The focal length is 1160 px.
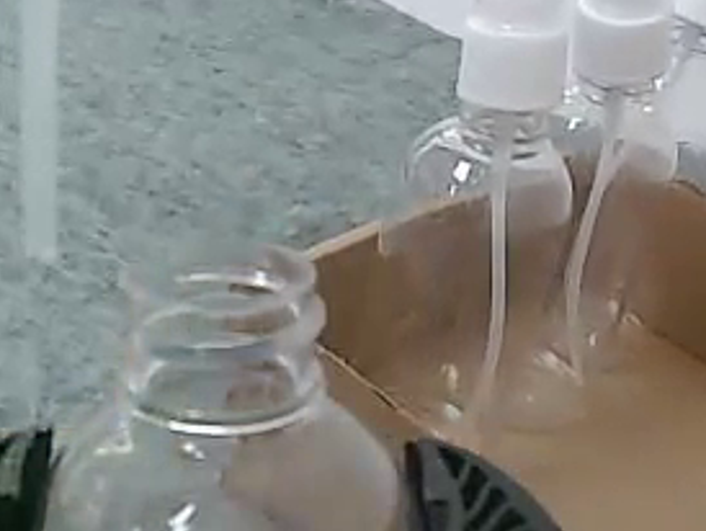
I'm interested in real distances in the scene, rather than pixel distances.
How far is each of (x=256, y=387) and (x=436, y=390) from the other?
0.694ft

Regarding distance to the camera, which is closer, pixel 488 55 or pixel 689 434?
pixel 488 55

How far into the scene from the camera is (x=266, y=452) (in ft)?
0.40

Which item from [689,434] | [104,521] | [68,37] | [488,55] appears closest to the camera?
[104,521]

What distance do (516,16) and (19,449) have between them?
15.9cm

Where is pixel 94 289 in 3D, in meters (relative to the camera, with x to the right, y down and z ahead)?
(-0.079, 0.008, 0.350)

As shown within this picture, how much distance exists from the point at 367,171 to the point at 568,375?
5.07 inches

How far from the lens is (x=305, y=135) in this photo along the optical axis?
1.487 ft

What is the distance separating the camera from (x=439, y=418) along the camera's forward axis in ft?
1.08

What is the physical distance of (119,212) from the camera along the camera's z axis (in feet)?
1.26

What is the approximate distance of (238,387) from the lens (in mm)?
123

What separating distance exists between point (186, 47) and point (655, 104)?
0.794 ft

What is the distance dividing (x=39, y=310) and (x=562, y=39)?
171 mm

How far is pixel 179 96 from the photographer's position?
1.502 feet

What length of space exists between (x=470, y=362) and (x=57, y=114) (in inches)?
7.67

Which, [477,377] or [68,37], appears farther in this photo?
[68,37]

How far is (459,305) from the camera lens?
1.017 ft

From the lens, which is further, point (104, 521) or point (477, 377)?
point (477, 377)

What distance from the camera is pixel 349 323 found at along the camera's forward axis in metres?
0.32

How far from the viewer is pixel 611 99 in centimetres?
29.4

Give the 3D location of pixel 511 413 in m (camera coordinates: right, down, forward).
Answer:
(0.044, 0.042, 0.334)

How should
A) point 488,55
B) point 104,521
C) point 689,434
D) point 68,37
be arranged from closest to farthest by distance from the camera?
point 104,521 → point 488,55 → point 689,434 → point 68,37

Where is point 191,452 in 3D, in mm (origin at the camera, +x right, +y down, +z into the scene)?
(-17, 20, 122)
